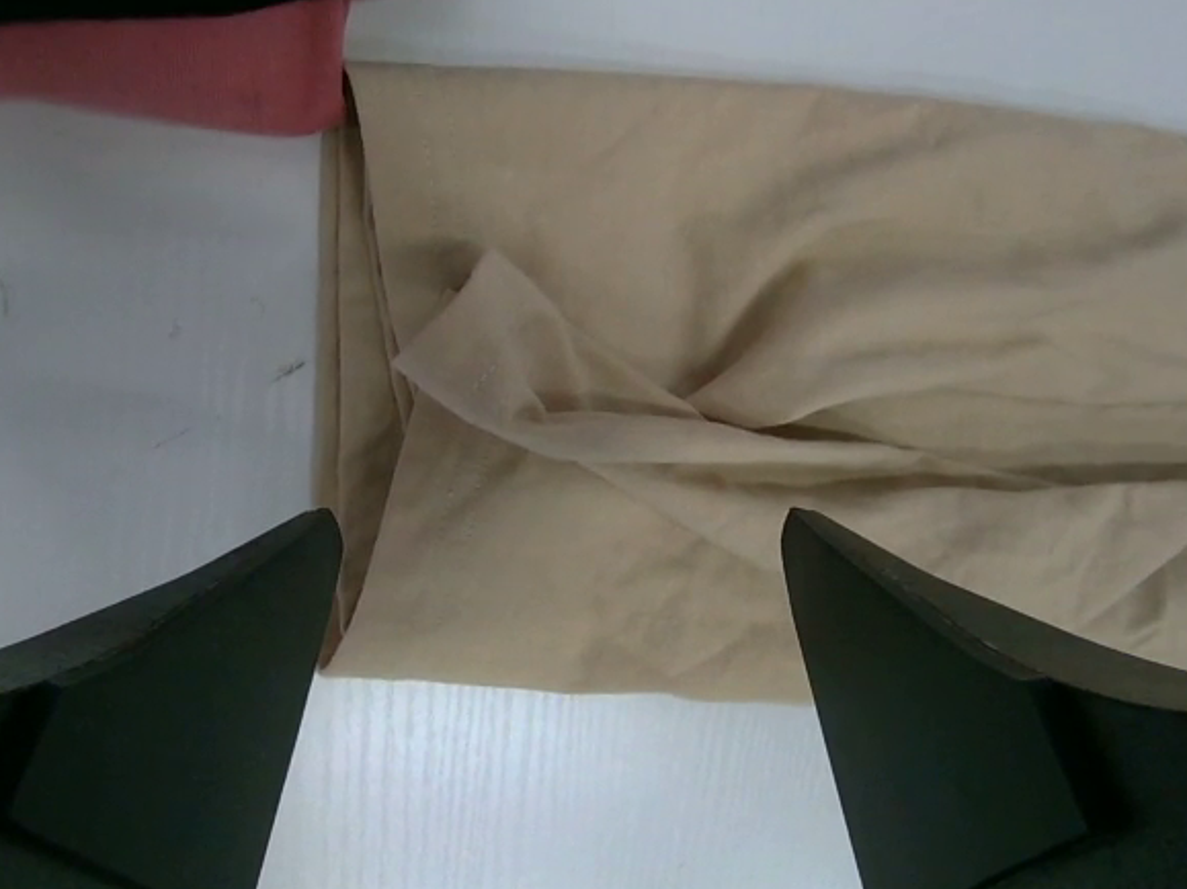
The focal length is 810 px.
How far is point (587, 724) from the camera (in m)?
0.24
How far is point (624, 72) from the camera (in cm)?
22.3
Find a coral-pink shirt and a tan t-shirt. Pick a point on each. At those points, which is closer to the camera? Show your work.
Coral-pink shirt: pixel (132, 68), depth ≈ 16.7 cm
Tan t-shirt: pixel (765, 324), depth ≈ 23.1 cm
Depths: 16.7 < 23.1
Closer: coral-pink shirt
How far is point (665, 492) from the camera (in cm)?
21.9
